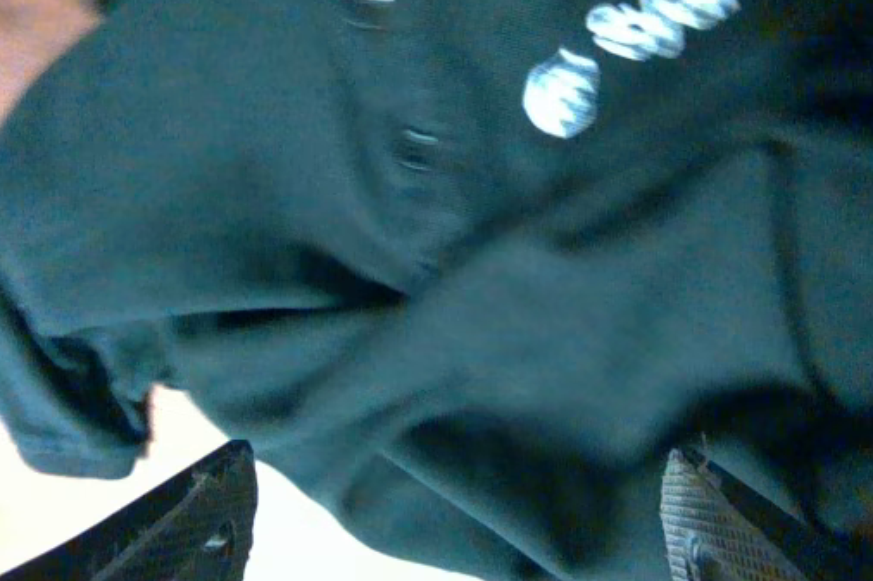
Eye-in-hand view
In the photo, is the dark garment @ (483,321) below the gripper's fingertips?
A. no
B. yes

A

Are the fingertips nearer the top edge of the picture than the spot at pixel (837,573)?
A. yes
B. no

A

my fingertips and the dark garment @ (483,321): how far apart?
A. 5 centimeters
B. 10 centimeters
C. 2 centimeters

B

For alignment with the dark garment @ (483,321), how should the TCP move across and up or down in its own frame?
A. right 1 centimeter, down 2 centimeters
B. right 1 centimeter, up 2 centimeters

A

